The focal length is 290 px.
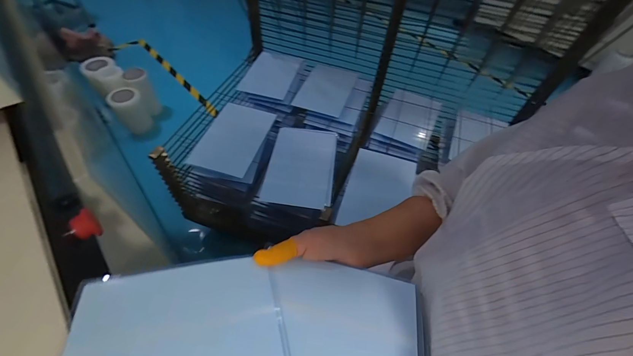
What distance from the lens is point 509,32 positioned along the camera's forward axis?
33.24 inches

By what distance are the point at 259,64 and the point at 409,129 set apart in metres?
0.627

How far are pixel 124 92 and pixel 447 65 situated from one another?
1492mm

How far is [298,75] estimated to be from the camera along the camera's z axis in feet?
3.665

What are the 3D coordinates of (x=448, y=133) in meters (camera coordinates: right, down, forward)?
(0.479, -0.162, 1.041)

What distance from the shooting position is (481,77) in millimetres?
972

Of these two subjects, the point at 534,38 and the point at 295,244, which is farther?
the point at 534,38

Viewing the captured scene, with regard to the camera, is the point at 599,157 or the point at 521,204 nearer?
the point at 599,157

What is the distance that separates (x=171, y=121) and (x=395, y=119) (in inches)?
52.05

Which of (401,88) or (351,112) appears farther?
(401,88)

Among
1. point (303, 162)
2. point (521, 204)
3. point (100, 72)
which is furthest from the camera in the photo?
point (100, 72)

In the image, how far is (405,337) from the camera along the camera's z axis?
26.7 cm

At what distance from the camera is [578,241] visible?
0.186 metres

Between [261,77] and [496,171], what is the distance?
3.496 feet

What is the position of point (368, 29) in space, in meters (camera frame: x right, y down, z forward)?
(0.178, -0.506, 0.979)

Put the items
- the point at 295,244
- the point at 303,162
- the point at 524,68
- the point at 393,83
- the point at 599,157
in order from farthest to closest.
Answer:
the point at 393,83, the point at 524,68, the point at 303,162, the point at 295,244, the point at 599,157

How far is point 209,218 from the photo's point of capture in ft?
3.385

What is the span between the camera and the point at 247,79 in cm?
112.9

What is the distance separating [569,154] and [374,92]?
37.43 inches

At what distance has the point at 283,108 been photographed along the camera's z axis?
105.0 cm

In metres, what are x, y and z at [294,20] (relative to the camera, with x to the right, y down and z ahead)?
(-0.083, -0.585, 1.069)

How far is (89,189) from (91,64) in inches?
60.34

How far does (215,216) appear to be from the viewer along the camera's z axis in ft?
3.341
